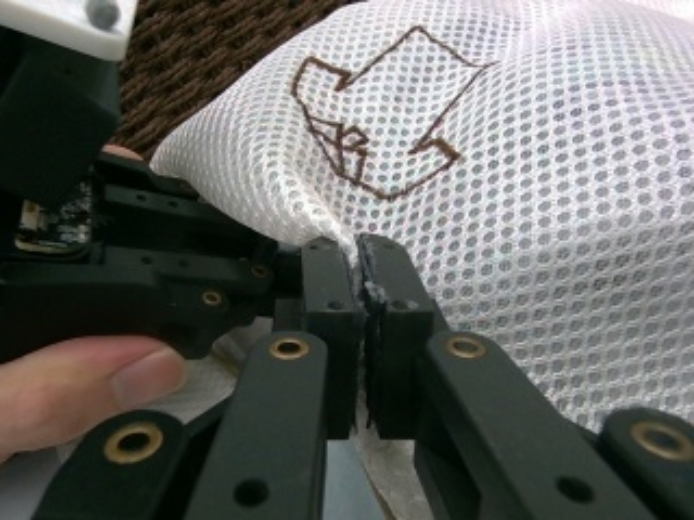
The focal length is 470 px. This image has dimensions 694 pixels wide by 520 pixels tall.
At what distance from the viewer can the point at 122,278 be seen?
8.9 centimetres

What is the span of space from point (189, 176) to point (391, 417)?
11.0cm

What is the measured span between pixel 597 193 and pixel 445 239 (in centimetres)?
4.2

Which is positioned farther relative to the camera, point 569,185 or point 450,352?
point 569,185

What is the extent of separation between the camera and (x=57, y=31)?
6.4cm

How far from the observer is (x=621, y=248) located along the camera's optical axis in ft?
0.423

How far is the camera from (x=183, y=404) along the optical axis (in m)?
0.168

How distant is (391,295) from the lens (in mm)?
102

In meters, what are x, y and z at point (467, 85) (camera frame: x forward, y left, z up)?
(0.161, -0.040, 0.059)

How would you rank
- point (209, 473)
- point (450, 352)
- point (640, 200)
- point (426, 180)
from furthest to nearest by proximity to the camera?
point (426, 180), point (640, 200), point (450, 352), point (209, 473)

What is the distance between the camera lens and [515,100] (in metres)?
0.150

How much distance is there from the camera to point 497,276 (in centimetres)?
13.3

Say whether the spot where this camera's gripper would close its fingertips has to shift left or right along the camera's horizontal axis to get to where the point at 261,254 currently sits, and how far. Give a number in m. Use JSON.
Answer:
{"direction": "left", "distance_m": 0.030}

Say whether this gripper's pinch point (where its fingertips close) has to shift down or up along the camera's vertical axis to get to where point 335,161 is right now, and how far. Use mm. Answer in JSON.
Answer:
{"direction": "up", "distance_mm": 39}

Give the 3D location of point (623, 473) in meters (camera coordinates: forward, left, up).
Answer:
(0.070, -0.040, -0.031)

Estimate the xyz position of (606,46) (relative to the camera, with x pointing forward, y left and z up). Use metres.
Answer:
(0.156, -0.084, 0.069)

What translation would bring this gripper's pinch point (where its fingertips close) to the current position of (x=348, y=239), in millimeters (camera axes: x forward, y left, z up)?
(20, 3, 12)

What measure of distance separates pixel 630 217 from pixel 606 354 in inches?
1.49

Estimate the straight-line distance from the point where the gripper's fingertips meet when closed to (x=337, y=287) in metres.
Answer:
0.008

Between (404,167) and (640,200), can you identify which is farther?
(404,167)

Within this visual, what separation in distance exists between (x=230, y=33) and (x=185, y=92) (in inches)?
1.67

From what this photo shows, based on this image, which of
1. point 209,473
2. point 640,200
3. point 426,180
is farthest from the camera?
point 426,180

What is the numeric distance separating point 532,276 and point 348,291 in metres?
0.057

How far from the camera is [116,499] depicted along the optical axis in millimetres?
58

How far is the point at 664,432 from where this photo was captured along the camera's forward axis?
73 millimetres

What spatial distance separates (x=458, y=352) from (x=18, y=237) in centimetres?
8.4
